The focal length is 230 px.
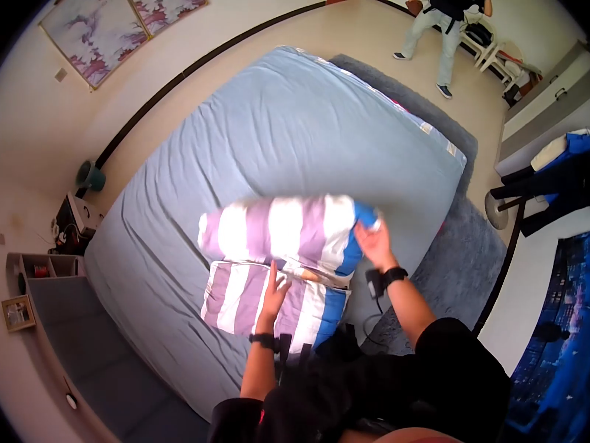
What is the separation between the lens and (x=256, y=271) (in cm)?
81.9

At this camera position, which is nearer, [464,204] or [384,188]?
[384,188]

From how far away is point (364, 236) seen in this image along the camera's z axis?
612 mm

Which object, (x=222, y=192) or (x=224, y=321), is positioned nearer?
(x=224, y=321)

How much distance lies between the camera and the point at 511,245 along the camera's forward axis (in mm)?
1280

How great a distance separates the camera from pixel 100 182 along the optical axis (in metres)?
1.492

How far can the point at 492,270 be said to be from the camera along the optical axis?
1290mm

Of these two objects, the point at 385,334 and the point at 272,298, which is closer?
the point at 272,298

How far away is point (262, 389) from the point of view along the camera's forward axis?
13.63 inches

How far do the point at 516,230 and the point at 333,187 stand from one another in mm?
1840

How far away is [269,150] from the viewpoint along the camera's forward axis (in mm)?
1048

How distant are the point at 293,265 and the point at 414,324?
1.697 feet

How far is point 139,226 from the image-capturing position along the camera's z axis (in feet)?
3.141

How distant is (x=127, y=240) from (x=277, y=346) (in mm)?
969

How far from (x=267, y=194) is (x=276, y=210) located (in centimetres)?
38.2

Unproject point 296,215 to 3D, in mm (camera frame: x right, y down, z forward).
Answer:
(5, -16, 608)

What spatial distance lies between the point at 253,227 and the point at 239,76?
1116mm

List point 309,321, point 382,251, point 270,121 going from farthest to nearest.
point 270,121, point 309,321, point 382,251

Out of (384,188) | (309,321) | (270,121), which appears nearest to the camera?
(309,321)

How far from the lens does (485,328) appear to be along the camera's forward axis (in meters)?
1.083

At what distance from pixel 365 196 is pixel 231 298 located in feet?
2.287

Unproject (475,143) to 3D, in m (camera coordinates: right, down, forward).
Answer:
(1.706, -0.788, 1.570)

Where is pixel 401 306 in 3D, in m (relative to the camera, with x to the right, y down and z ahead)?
(0.238, 0.187, 0.442)
